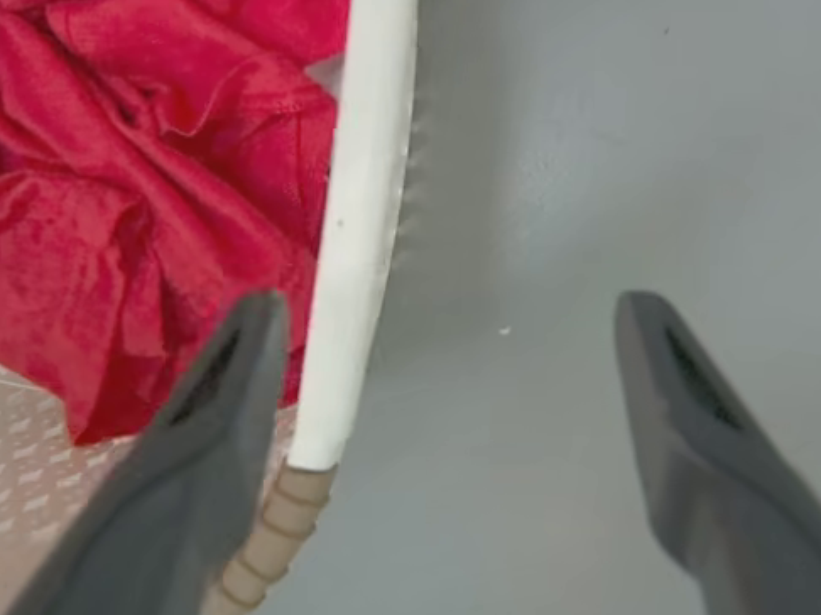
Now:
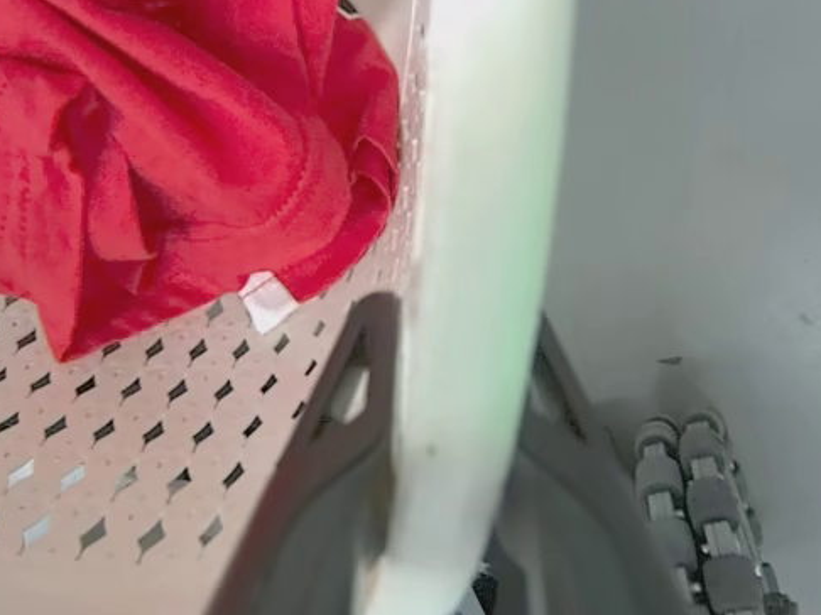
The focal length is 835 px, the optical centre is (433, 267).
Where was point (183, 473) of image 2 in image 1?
out of view
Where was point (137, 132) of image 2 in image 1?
moved
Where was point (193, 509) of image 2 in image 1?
out of view
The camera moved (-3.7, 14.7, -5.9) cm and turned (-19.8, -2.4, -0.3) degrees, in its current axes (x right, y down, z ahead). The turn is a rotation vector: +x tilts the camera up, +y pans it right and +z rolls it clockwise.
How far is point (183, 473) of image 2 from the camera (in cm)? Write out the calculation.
In image 1: out of view, so can't triangulate
Depth ≈ 19.3 cm
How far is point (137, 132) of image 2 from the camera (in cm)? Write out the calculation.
In image 1: it moved, so can't triangulate
Depth ≈ 18.5 cm
